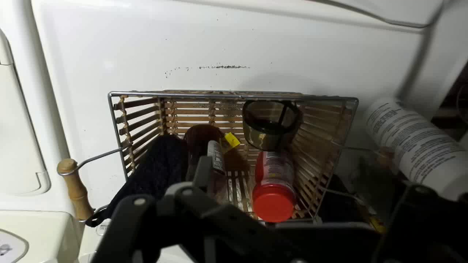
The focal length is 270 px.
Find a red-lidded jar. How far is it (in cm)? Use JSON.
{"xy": [273, 195], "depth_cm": 40.3}
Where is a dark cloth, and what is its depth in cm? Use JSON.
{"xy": [161, 170], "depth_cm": 42.6}
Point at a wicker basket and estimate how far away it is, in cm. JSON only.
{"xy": [151, 113], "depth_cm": 42.5}
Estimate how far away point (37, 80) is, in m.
0.40
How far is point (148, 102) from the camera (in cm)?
38.6
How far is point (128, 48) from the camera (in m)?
0.40
